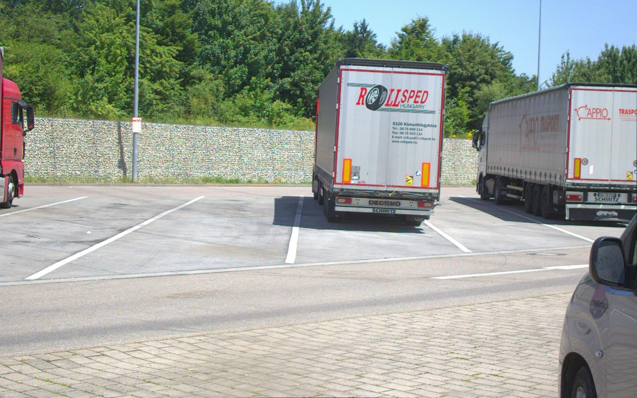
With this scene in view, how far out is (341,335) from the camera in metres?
9.62

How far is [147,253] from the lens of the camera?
19.7 m

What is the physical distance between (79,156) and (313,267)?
97.6 feet

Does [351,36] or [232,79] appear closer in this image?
[232,79]

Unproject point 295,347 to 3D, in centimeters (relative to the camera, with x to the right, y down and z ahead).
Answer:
(-16, 120, 902)

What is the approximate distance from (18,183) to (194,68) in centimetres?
2667

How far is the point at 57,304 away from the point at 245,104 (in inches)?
1738

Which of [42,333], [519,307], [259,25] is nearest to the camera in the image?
[42,333]

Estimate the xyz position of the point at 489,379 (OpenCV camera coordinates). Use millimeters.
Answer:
(1208, 1281, 7951)

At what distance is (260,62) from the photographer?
5731 cm

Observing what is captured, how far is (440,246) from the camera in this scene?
23.5 m

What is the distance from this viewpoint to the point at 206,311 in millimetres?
12093

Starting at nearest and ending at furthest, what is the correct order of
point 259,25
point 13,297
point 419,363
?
point 419,363 → point 13,297 → point 259,25

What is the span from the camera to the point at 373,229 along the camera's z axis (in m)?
27.4

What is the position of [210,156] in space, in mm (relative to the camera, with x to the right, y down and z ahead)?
(-4779, -1727, 51389)

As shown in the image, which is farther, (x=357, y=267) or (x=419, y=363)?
(x=357, y=267)

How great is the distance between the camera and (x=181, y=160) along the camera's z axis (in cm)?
5029

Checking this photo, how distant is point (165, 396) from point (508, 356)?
10.0 feet

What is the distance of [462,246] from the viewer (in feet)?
77.6

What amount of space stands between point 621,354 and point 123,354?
4400mm

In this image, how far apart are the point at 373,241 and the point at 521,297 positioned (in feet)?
32.8

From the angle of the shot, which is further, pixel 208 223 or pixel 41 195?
pixel 41 195

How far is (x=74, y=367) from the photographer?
25.7ft
